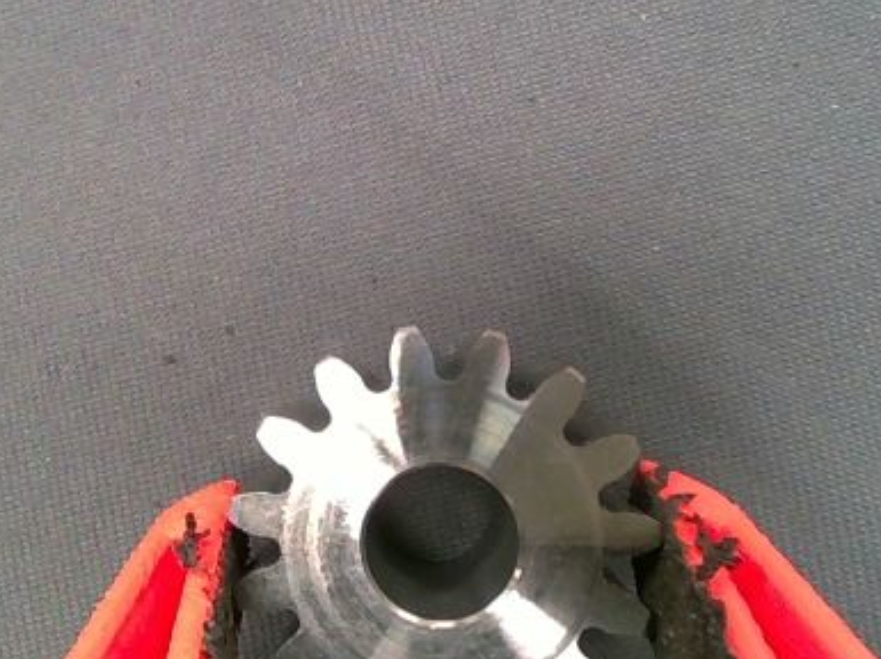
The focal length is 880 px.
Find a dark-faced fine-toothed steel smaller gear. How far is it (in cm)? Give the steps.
Location: (440, 639)
Edges: (284, 494), (639, 602)
Size in the image = sqrt((639 - 284)**2 + (602 - 494)**2) = 371 px
Physical size ~ 3.6 cm
Distance from the camera = focal length * physical size / size in the image = 880 * 3.6 / 371 = 8.5 cm
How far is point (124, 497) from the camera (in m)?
0.107
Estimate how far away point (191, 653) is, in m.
0.072
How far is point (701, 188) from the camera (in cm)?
10.9
